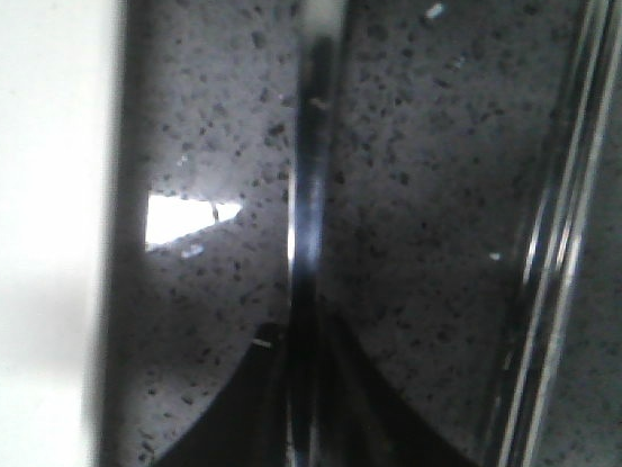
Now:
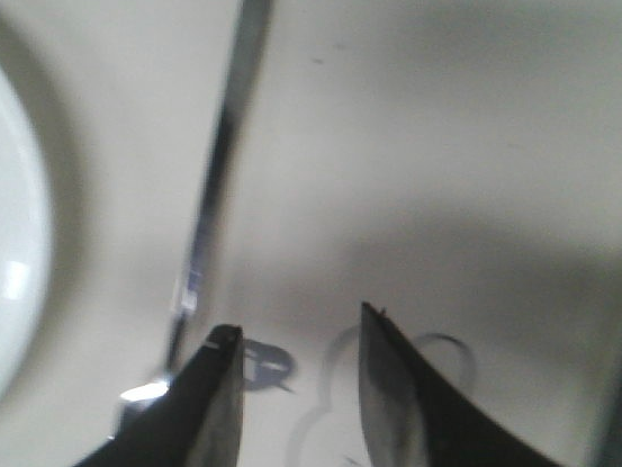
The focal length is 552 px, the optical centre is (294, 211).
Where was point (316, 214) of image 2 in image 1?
out of view
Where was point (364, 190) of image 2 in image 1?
out of view
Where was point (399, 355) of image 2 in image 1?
on the gripper
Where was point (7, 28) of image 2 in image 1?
out of view
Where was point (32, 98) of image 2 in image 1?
out of view
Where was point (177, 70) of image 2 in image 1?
out of view
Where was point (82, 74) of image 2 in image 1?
out of view
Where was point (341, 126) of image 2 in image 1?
out of view
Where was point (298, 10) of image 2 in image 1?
out of view
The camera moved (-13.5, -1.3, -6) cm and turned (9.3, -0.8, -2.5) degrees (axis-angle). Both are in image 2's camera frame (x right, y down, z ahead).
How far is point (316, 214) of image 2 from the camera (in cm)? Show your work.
Match in image 1: out of view, so can't triangulate
Estimated depth ≈ 18.2 cm
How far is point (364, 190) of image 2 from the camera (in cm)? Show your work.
Match in image 1: out of view, so can't triangulate
Estimated depth ≈ 18.1 cm
